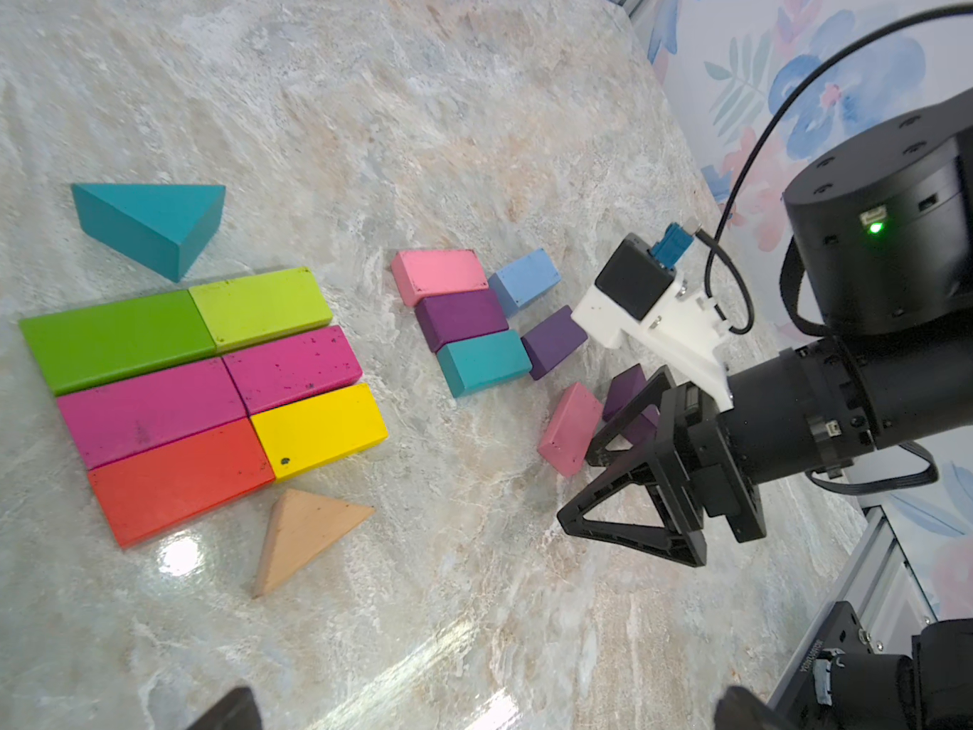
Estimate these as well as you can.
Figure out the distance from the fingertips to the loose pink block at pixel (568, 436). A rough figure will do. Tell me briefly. The separation between the fingertips and the loose pink block at pixel (568, 436) measures 24 cm.
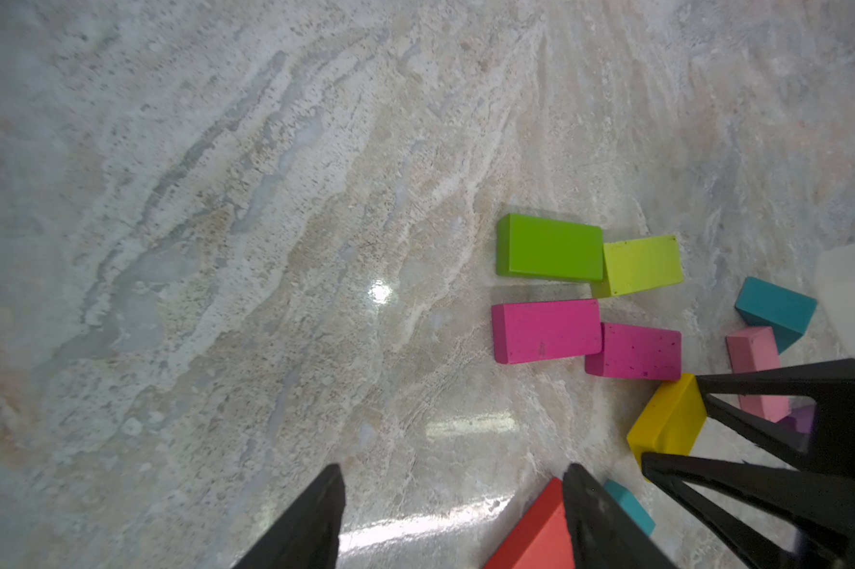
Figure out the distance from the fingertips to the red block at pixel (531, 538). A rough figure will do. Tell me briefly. The separation between the fingertips and the red block at pixel (531, 538) measures 10 cm.
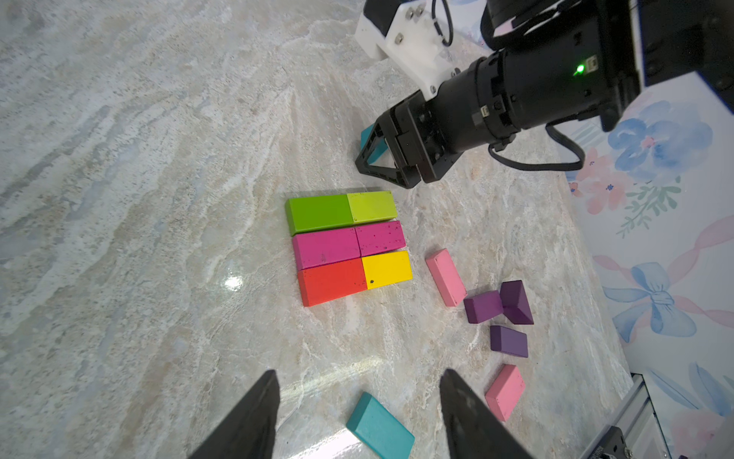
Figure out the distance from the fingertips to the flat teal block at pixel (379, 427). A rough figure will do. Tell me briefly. The separation between the fingertips and the flat teal block at pixel (379, 427) measures 16 cm.
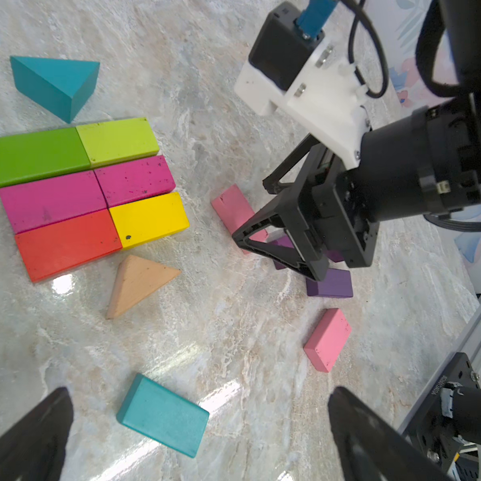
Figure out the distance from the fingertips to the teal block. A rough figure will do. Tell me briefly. The separation between the fingertips and the teal block measures 11 cm.
